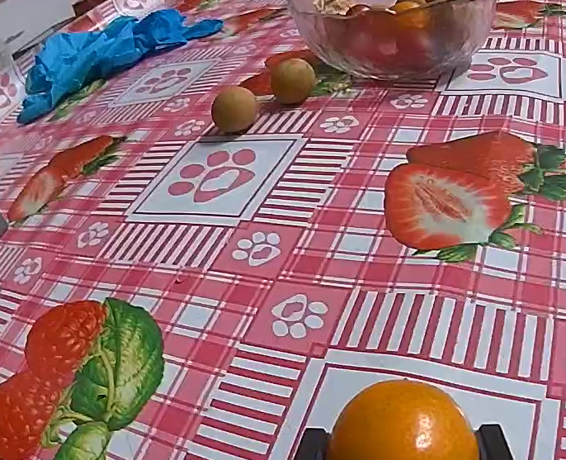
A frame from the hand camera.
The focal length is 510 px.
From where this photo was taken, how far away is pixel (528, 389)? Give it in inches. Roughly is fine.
I'd estimate 5 inches.

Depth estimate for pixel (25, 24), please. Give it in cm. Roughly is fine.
Approximately 190 centimetres.

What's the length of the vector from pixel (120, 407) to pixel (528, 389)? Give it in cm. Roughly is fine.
Roughly 13 centimetres in a straight line.

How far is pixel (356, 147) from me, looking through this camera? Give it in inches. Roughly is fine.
Roughly 9 inches.

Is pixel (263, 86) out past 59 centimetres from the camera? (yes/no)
No

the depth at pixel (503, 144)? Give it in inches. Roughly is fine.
I'd say 8 inches.

